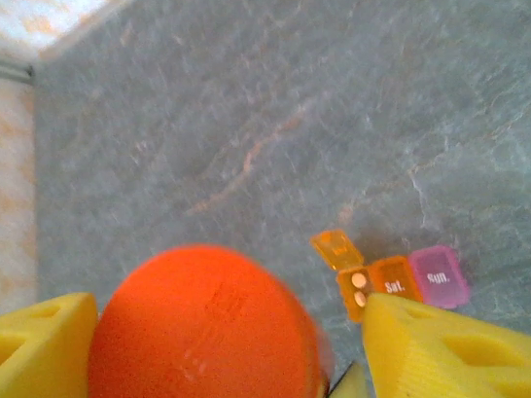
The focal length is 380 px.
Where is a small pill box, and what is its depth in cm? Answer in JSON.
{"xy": [435, 265], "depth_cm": 26.1}
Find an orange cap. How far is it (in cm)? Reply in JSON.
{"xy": [201, 328], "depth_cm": 8.1}
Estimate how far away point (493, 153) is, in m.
0.264
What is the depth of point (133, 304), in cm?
8.7
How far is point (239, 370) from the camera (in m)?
0.076
